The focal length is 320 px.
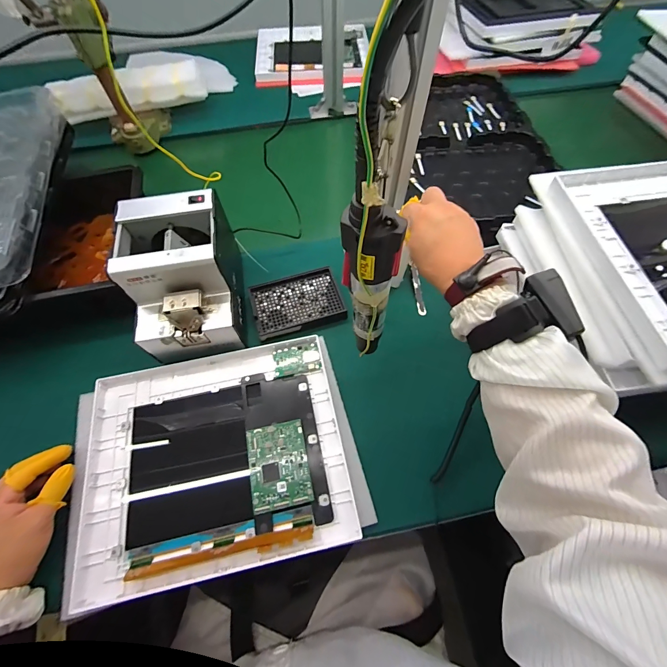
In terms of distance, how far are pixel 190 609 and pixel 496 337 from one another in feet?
2.154

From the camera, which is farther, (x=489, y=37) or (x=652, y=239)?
(x=652, y=239)

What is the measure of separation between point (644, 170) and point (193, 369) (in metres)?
0.656

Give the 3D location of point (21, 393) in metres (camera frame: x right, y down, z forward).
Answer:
(-0.623, 0.120, 0.646)

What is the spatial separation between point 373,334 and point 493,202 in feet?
1.379

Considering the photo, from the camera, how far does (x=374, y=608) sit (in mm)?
479

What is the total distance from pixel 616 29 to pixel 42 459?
142.8cm

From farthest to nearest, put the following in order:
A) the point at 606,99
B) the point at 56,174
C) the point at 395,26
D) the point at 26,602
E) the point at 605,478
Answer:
the point at 606,99, the point at 56,174, the point at 26,602, the point at 605,478, the point at 395,26

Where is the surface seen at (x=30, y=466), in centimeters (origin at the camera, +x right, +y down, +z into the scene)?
(-36.4, 16.0, 39.0)

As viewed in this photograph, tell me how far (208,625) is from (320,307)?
0.528 meters

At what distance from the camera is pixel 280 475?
0.390 metres

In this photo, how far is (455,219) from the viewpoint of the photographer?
34.0cm

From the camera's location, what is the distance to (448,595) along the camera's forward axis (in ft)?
1.872

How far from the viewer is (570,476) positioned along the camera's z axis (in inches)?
9.47

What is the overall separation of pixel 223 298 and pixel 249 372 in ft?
0.356

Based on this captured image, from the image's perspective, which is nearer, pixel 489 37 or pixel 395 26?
pixel 395 26

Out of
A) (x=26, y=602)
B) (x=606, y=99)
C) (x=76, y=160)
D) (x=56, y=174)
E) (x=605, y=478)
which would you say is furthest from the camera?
(x=606, y=99)

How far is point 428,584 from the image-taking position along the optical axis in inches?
22.31

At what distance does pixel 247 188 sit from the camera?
0.922 metres

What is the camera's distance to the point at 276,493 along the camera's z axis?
38.2 cm

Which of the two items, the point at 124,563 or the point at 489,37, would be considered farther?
the point at 489,37

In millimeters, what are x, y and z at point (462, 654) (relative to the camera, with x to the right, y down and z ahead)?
(209, 518, 523)

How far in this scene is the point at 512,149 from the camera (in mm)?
662
